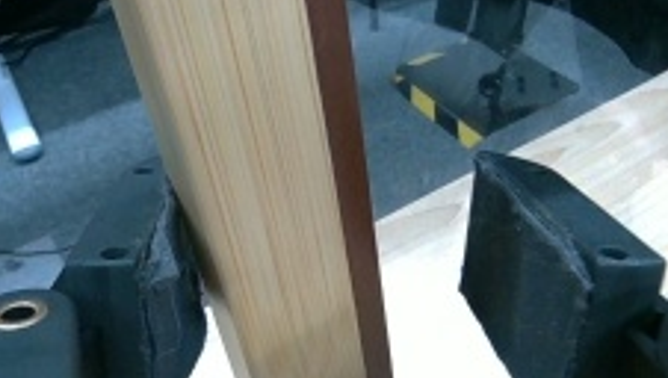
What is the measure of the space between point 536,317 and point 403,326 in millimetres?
255

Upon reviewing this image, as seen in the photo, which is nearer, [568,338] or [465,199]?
[568,338]

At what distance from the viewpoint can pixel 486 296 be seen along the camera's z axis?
0.10m

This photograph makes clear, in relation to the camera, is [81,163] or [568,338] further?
[81,163]

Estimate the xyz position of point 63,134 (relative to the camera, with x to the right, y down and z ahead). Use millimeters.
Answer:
(-678, -137, 1562)

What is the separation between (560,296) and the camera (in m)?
0.08

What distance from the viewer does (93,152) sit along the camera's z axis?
150.6 centimetres

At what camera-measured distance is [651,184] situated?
0.41 m

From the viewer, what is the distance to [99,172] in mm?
1450

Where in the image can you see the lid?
(255, 163)

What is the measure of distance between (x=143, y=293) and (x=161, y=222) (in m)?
0.01

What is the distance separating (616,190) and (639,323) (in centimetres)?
36.0

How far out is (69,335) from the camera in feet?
0.22

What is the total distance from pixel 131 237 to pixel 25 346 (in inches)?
0.81

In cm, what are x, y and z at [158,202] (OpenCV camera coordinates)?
(-2.5, 0.2, 9.0)

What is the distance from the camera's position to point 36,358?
0.06 m

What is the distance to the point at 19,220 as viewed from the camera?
1.34 m

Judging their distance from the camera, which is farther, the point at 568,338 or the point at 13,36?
the point at 13,36
